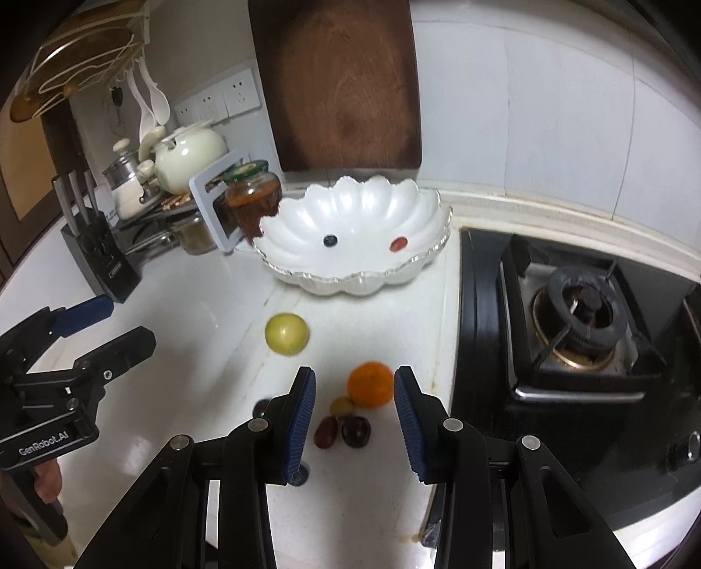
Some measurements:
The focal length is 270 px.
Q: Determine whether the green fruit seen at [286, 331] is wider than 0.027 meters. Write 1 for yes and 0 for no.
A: 1
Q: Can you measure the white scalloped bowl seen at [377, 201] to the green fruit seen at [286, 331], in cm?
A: 30.3 centimeters
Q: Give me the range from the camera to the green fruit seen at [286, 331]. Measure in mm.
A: 274 millimeters
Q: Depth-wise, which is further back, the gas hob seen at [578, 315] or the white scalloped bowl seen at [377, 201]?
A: the white scalloped bowl
